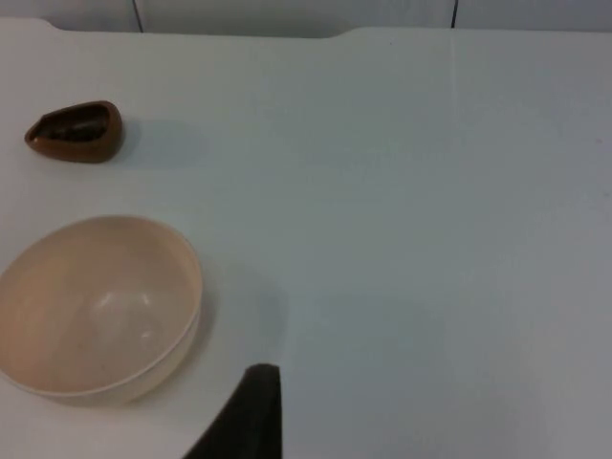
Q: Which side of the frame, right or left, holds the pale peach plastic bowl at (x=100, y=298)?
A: left
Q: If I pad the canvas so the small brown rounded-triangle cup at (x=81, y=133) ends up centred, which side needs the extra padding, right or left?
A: left
